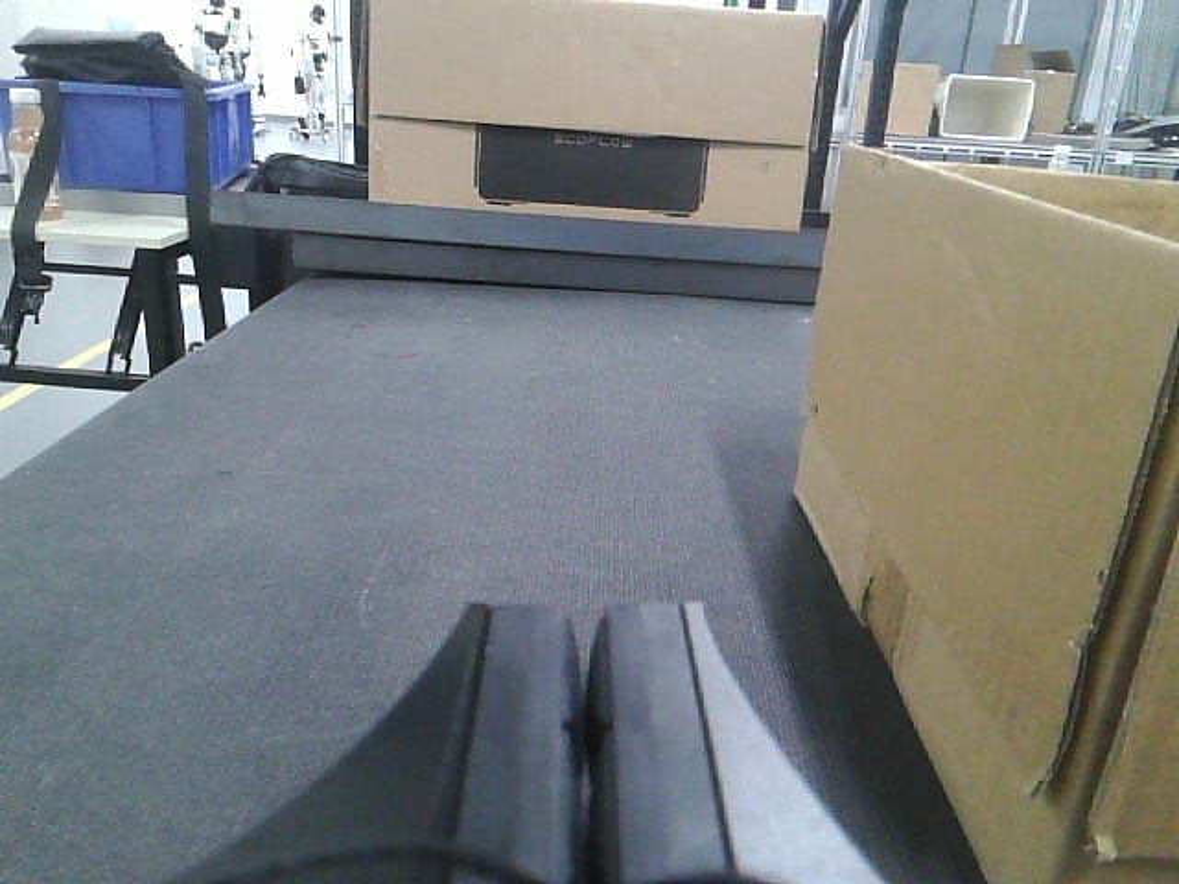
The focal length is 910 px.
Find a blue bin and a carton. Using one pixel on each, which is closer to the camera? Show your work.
Blue bin: pixel (124, 129), depth ~ 137.4 cm
Carton: pixel (586, 109), depth ~ 108.6 cm
Comparison: 108.6 < 137.4
Closer to the camera: carton
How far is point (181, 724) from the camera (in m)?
0.334
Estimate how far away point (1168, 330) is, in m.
0.200
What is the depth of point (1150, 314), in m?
0.207
